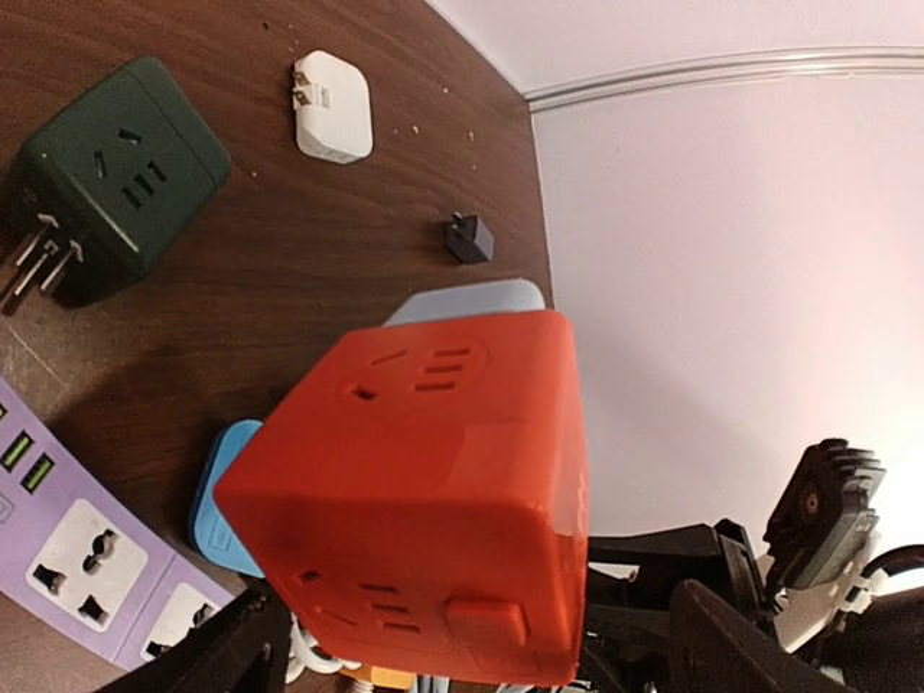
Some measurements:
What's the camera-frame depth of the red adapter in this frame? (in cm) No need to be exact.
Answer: 6
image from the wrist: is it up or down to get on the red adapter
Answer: up
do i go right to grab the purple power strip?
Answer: No
